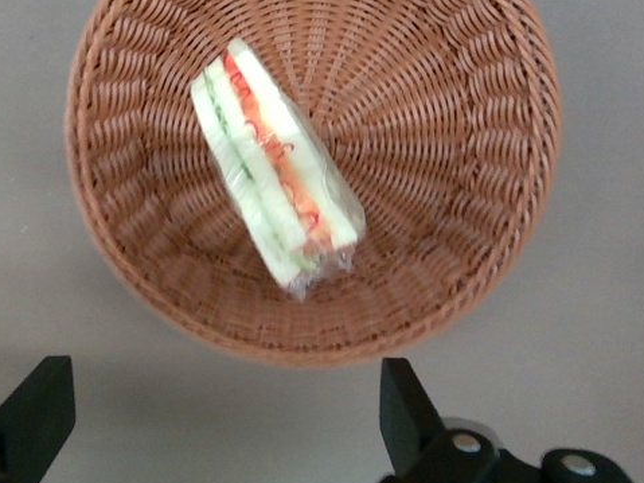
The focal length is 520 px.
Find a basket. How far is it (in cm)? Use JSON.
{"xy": [387, 19], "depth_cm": 32.8}
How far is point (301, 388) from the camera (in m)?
0.42
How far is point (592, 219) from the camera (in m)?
0.37
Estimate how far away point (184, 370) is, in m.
0.42
